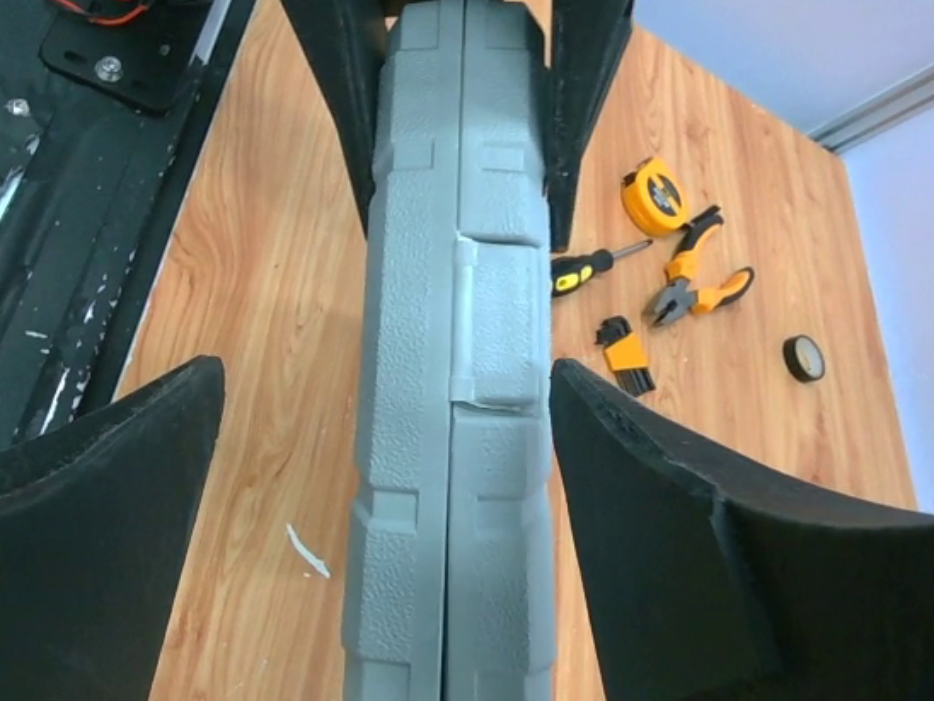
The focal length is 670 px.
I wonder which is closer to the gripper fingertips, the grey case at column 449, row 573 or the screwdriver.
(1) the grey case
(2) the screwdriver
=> 1
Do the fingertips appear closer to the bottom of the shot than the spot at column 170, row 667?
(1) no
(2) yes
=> 1
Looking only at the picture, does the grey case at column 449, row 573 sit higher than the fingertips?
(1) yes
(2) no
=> 2
